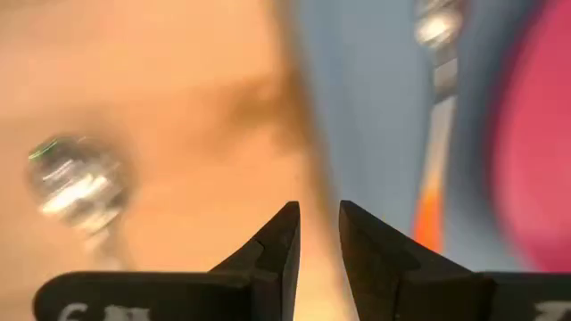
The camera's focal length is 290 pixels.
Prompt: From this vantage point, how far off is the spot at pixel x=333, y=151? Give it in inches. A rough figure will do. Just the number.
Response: 7

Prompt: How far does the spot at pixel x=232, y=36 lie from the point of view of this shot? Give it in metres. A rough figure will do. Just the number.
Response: 0.14

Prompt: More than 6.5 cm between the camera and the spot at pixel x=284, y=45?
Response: yes

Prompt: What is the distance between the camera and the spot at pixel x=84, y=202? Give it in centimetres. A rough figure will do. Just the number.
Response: 16

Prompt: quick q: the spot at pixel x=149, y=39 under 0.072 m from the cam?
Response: no

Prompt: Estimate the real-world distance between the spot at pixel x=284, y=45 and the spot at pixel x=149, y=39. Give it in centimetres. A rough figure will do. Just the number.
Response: 6

